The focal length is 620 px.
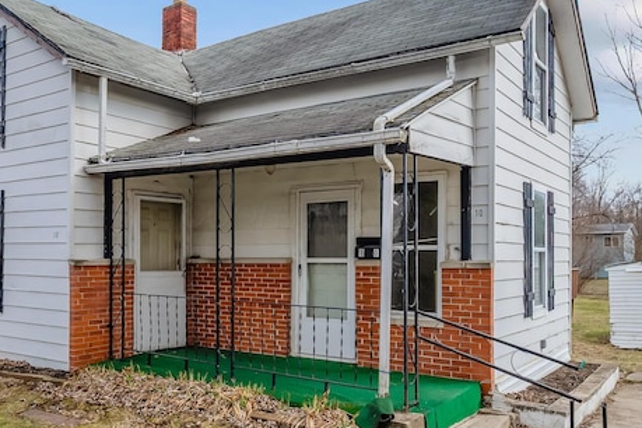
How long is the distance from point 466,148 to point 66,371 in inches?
202

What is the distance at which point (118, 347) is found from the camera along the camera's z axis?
7.47 m

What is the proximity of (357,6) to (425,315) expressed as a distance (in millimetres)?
5596

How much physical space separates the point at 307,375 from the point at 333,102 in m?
3.16

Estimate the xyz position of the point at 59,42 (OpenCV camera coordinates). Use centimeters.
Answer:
(-311, -204, 714)

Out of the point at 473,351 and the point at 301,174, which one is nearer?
the point at 473,351

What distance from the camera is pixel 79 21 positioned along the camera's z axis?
9.33m

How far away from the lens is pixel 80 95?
7.18 m

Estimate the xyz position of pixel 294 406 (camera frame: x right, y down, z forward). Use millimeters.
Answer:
(-242, 1728, 5551)

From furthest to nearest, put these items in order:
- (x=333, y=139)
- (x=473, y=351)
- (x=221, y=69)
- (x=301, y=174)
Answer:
(x=221, y=69) > (x=301, y=174) > (x=473, y=351) > (x=333, y=139)

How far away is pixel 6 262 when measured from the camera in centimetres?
779

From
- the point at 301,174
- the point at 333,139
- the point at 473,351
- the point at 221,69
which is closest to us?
the point at 333,139

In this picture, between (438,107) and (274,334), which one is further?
(274,334)

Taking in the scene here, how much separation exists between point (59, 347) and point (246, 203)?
2.91 m

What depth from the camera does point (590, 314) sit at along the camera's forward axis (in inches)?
742

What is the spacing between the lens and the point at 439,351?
660 centimetres

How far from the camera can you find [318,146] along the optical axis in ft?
17.9

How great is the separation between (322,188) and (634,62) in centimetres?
1876

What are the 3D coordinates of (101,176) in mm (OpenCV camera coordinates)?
(-2662, -451, 7314)

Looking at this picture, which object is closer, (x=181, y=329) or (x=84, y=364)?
(x=84, y=364)

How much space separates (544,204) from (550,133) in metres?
1.10

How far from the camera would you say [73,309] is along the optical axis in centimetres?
700

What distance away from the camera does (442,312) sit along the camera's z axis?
656 cm
